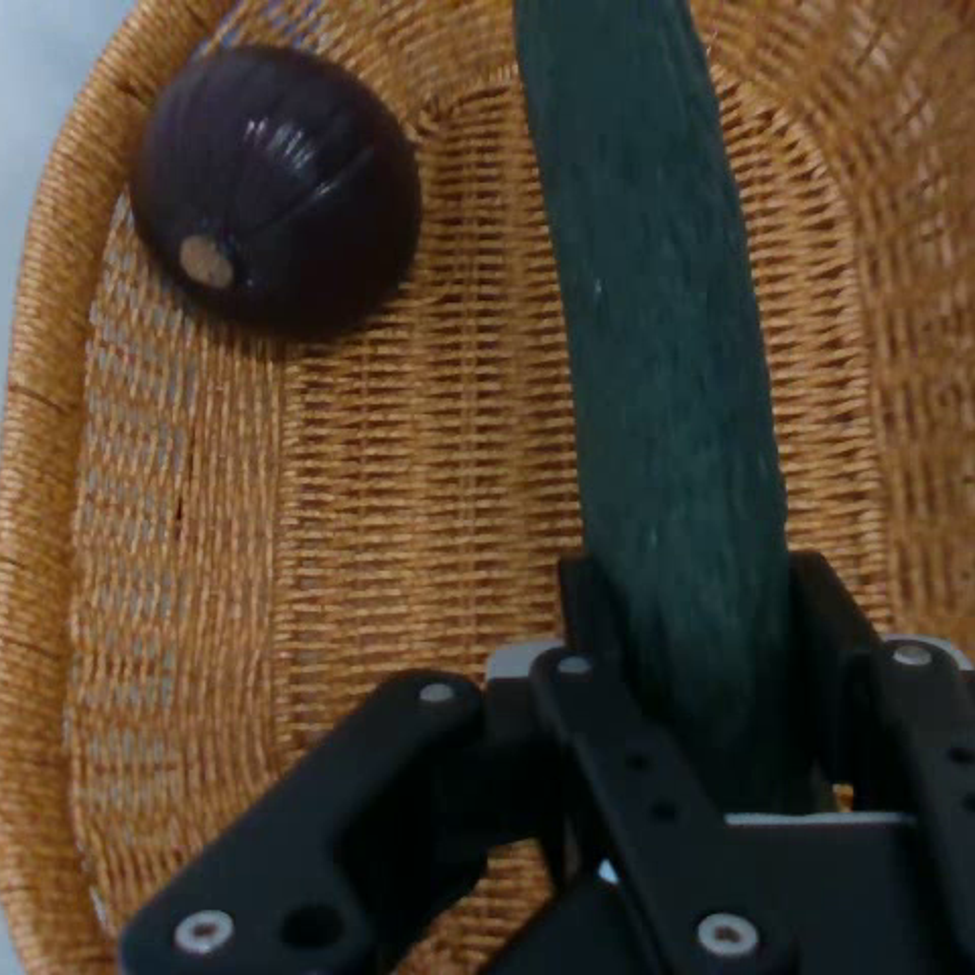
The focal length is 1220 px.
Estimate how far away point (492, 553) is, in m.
0.32
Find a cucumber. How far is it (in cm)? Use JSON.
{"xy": [657, 384], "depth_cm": 17.5}
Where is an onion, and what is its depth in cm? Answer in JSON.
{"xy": [273, 189], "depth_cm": 28.5}
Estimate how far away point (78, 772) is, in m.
0.28
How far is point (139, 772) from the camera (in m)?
0.29
